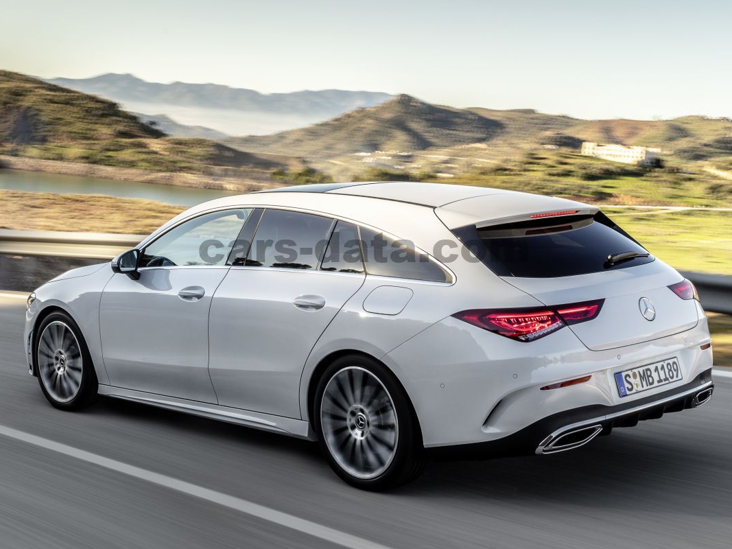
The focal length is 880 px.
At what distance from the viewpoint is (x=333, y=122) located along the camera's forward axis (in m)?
26.1

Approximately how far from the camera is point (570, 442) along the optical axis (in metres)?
3.94

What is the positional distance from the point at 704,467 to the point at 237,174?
1651 cm

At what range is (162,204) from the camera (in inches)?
840

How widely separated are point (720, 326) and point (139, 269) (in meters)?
5.86

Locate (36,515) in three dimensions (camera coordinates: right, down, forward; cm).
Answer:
(-153, 112, 409)

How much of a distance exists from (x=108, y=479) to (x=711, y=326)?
21.0 feet

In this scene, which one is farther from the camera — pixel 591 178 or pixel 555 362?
pixel 591 178

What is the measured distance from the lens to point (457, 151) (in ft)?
80.5

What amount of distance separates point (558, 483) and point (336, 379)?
123 cm

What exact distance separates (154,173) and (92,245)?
12.4 m

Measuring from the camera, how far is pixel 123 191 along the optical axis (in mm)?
21685

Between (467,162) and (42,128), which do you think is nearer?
(467,162)

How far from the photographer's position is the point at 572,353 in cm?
385

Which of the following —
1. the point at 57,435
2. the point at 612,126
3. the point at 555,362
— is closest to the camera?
the point at 555,362

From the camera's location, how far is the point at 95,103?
4146cm

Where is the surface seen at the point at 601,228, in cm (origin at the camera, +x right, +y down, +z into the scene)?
(125, -25, 466)

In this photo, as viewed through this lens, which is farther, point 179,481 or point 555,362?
point 179,481

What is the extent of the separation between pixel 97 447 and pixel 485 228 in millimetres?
2651

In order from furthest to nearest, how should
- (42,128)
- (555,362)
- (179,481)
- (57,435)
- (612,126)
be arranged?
(42,128) → (612,126) → (57,435) → (179,481) → (555,362)

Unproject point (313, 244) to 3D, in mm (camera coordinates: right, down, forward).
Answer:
(-283, -162, 4785)

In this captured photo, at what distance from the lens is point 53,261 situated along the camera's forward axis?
13.4 meters

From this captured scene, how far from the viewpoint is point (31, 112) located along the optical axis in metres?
46.4
